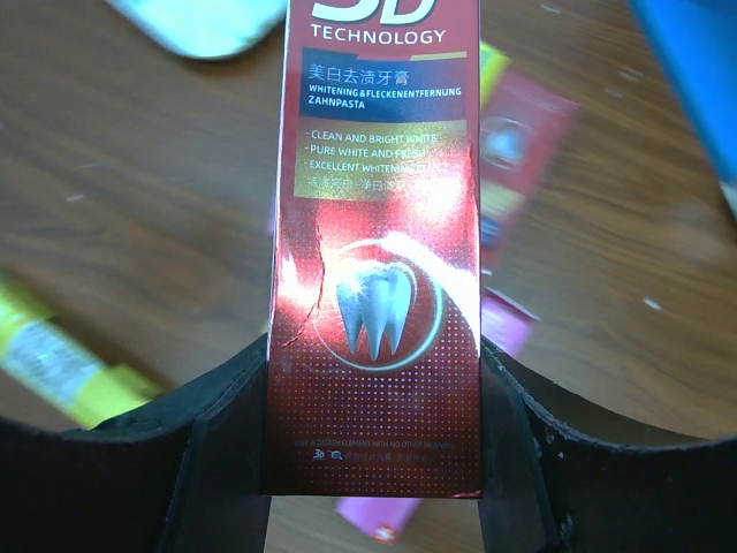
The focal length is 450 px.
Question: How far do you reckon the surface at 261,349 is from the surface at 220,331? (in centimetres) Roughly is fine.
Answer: 21

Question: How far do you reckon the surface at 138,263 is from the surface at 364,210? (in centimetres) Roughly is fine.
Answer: 26

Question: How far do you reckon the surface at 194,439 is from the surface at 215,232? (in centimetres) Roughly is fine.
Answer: 28

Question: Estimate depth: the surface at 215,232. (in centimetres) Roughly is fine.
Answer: 33

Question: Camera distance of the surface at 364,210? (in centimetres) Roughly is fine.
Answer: 12

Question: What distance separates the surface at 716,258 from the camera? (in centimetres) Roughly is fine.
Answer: 33

